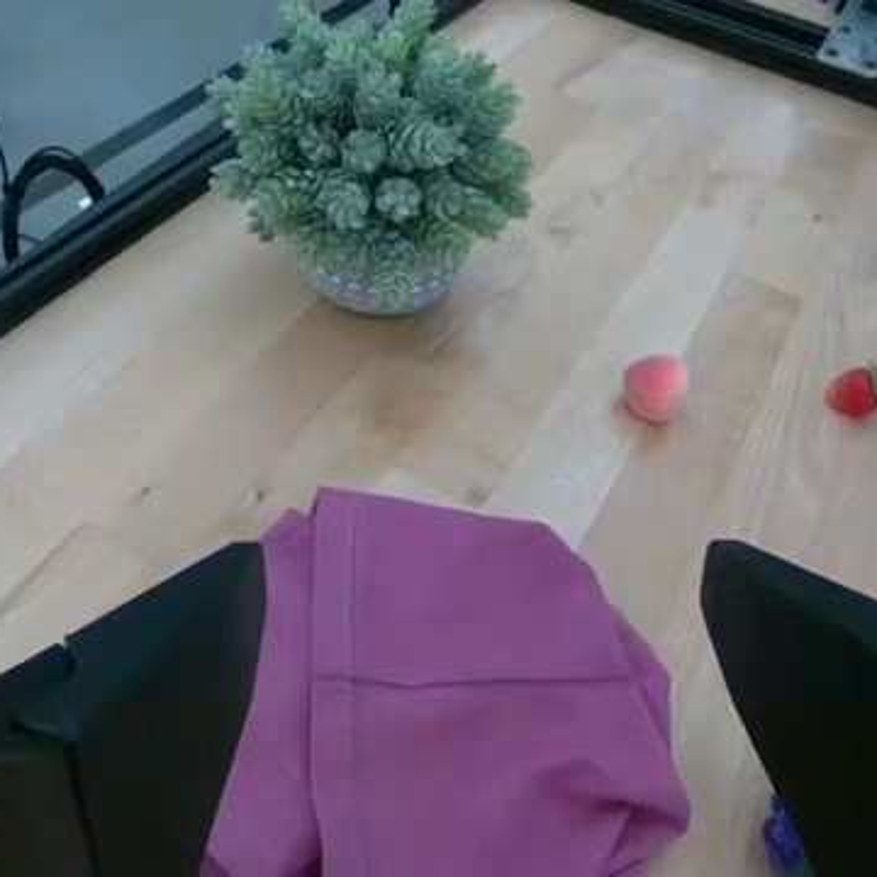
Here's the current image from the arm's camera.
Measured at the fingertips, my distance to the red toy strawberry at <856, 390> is 37.8 cm.
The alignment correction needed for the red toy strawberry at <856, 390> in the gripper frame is 21.9 cm right and 5.9 cm down.
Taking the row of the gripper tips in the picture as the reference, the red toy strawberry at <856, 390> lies above it.
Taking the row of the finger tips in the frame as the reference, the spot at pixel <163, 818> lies below it.
